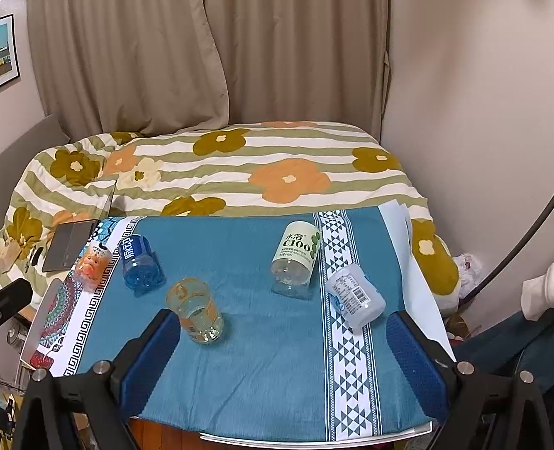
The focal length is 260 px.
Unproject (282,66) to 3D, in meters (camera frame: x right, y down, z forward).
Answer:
(0.029, -0.892, 1.224)

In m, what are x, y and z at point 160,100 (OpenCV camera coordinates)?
(-0.679, -0.743, 1.255)

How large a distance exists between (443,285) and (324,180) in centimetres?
54.7

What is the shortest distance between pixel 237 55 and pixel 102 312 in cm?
137.4

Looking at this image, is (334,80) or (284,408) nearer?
(284,408)

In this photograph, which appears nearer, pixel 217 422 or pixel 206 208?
pixel 217 422

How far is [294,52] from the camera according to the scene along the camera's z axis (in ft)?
3.790

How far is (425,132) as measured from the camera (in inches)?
36.86

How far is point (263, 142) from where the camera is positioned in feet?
3.665

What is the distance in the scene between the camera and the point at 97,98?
1147 mm

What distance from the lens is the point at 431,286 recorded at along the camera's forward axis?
51.4 centimetres

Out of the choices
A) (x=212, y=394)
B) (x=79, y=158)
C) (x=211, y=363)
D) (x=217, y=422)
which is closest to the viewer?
(x=217, y=422)

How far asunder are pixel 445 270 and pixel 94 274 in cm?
76.6

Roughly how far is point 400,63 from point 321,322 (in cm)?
131.2

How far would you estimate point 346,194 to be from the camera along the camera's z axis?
83.7 cm

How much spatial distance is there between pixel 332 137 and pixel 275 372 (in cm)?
110.3

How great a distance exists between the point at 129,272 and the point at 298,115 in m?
1.359

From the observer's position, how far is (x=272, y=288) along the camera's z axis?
0.379 metres

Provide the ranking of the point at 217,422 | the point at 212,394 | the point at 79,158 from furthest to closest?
the point at 79,158
the point at 212,394
the point at 217,422

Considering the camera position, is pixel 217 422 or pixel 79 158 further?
pixel 79 158

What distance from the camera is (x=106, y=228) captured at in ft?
1.654

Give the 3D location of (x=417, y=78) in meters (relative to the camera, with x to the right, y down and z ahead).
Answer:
(0.637, -0.686, 0.895)

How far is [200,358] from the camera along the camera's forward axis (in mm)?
301
